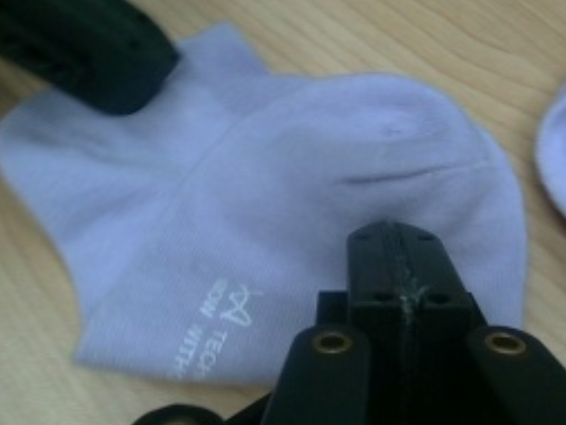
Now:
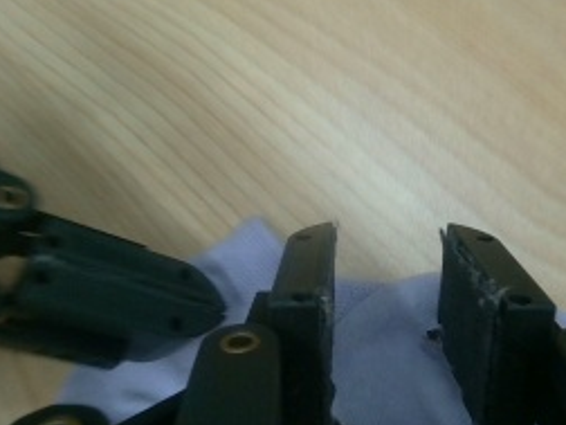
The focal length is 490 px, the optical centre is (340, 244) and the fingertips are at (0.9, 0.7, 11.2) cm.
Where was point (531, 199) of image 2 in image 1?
[460, 41]
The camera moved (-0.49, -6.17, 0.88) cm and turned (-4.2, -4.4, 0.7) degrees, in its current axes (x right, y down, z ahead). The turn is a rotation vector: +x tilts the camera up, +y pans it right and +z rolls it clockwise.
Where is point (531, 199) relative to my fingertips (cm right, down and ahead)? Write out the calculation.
Same point in image 1: (460, 41)
Lens distortion: small
Corrected for the turn = (460, 41) rotated by (4.2, 4.4, -0.7) degrees = (503, -9)
Parallax in y = -9 - 199 = -208 px
Pixels from centre = -9 - 244 = -253 px
Depth = (focal length * move down - pixels from centre * move ahead) / parallax = (490 * (-6.17) - (-253) * 0.88) / (-208) = (-3023.3 - (-222.64)) / (-208) = -2800.66 / (-208) = 13.5 cm
Right of the camera = (x - centre x) * depth / focal length = (531 - 340) * 13.5 / 490 = 5.3 cm
Down from the camera = (y - centre y) * depth / focal length = (199 - 244) * 13.5 / 490 = -1.2 cm
From the fingertips = (right, down, depth) - fingertips = (5.3, -1.2, 13.5) - (0.9, 0.7, 11.2) = (4.4, -1.9, 2.3) cm
Would the fingertips close on that exact spot? no
